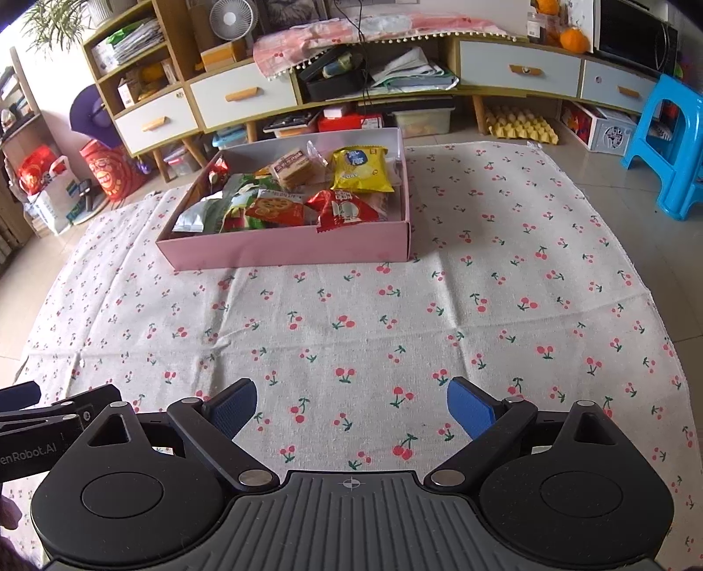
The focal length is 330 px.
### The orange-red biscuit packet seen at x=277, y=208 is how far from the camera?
10.8 in.

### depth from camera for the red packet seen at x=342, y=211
10.2 in.

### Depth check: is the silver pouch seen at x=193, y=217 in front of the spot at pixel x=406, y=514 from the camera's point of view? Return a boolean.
False

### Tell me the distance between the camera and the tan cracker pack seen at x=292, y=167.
12.1 in.

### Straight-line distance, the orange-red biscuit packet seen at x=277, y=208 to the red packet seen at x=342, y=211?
2.4 in.

